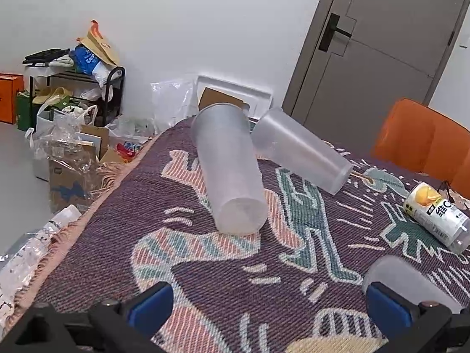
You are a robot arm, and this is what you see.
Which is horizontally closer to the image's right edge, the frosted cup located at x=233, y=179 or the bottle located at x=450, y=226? The bottle.
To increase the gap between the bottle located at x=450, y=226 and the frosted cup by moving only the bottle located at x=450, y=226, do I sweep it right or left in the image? Right.
